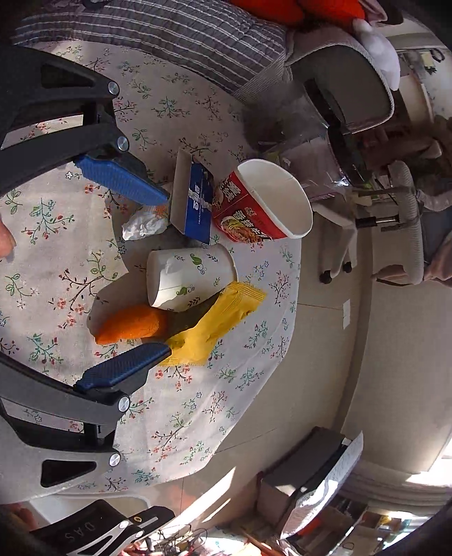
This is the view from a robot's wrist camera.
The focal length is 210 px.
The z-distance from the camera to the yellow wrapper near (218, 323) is 20.6 centimeters.
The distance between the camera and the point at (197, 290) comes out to 19.0 centimeters.
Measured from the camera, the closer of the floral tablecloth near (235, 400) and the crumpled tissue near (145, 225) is the crumpled tissue.
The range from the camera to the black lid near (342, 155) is 19.9 centimeters.
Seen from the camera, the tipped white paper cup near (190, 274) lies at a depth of 18.8 centimeters.
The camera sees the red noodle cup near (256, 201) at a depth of 19.2 centimeters.
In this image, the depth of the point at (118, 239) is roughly 19.6 centimeters.
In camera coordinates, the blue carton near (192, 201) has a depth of 20.0 centimeters.
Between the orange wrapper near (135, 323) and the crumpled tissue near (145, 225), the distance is 9.0 centimeters.
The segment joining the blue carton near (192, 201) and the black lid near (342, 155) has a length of 18.8 centimeters.
